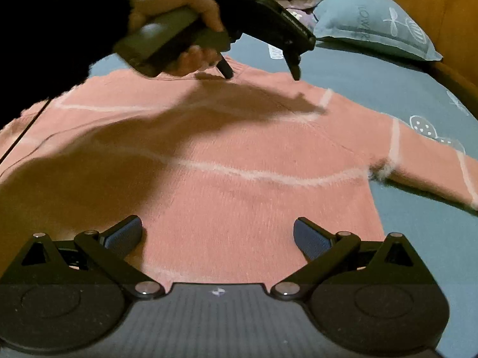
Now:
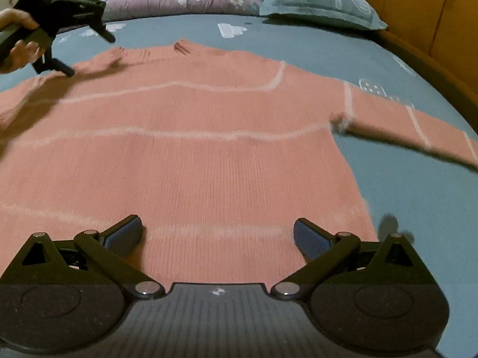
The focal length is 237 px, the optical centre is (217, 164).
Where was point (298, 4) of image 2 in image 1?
[353, 29]
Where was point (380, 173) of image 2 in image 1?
[417, 235]
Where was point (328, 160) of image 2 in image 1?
[356, 216]
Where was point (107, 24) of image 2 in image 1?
hidden
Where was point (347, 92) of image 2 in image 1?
[395, 132]
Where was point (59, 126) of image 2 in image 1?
[81, 134]
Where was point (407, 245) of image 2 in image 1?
on the gripper
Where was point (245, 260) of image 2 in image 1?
hidden
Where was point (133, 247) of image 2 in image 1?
on the gripper
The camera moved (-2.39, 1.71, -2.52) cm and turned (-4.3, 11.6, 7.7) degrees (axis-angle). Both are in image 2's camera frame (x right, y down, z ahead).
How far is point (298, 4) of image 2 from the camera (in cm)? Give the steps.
Same point in image 1: (353, 29)
Lens distortion: too large to triangulate
Estimated depth ≈ 54.9 cm
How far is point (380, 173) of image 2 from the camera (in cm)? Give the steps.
Same point in image 1: (417, 235)
Lens distortion: too large to triangulate
Estimated depth ≈ 18.6 cm
